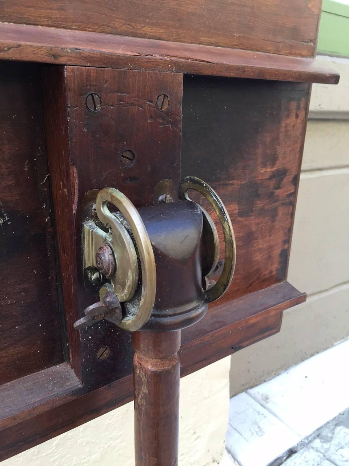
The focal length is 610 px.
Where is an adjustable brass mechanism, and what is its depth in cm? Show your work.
Location: (155, 253)
Edges: (74, 324), (227, 211)
Size in pixels = sqrt((227 - 74)^2 + (324 - 211)^2) = 190 px
Physical size ≈ 12.5 cm
Depth = focal length * physical size / size in pixels = 610 * 12.5 / 190 = 40.1 cm
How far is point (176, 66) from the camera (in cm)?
43.0
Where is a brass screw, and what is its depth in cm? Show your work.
Location: (105, 260)
Edges: (103, 244), (108, 276)
Size in pixels = sqrt((108 - 103)^2 + (276 - 244)^2) = 32 px
Physical size ≈ 2.1 cm
Depth = focal length * physical size / size in pixels = 610 * 2.1 / 32 = 40.0 cm
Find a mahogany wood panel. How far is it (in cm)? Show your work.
Location: (99, 169)
Edges: (83, 383), (116, 71)
Size in pixels = sqrt((116 - 83)^2 + (383 - 71)^2) = 314 px
Physical size ≈ 21.9 cm
Depth = focal length * physical size / size in pixels = 610 * 21.9 / 314 = 42.5 cm
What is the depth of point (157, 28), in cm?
44.3
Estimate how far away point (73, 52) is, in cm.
38.4
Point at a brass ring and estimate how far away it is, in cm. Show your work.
Location: (142, 252)
Edges: (116, 189), (146, 322)
Size in pixels = sqrt((146 - 116)^2 + (322 - 189)^2) = 136 px
Physical size ≈ 8.4 cm
Depth = focal length * physical size / size in pixels = 610 * 8.4 / 136 = 37.7 cm
